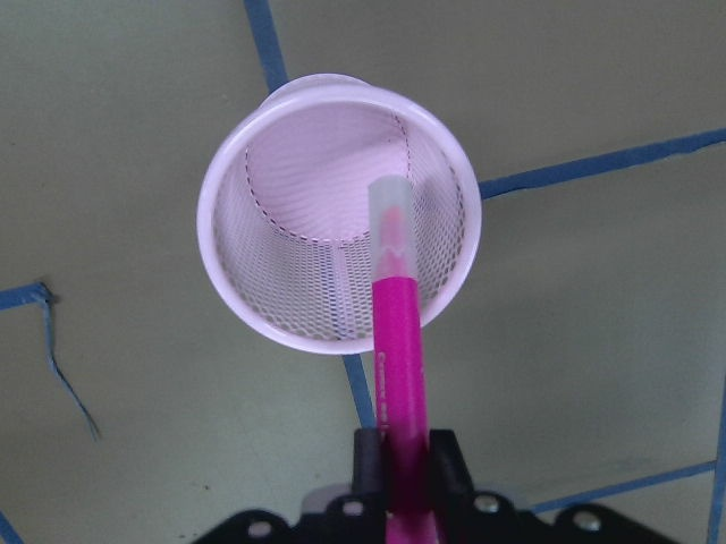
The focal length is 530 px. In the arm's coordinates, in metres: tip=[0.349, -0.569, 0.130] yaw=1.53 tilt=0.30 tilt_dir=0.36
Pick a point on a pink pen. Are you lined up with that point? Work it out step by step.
Pink pen: pixel (397, 322)
Going straight down, the gripper lands at: (404, 461)
Gap right in the image ≈ 0.002 m
Gap up in the image ≈ 0.037 m
Image right, in the arm's axes = (cos(yaw), sin(yaw)) = (cos(1.53), sin(1.53)) = (0.041, 0.999)
Image up, in the arm's axes = (-sin(yaw), cos(yaw)) = (-0.999, 0.041)
Move = gap right * image right + gap up * image up = 0.002 * (0.041, 0.999) + 0.037 * (-0.999, 0.041) = (-0.037, 0.004) m
New position = tip + move = (0.349, -0.569) + (-0.037, 0.004) = (0.312, -0.565) m
Distance to move = sqrt((-0.037)^2 + 0.004^2) = 0.037 m
Lined up (within 0.02 m)? 0.037 >= 0.02, so no
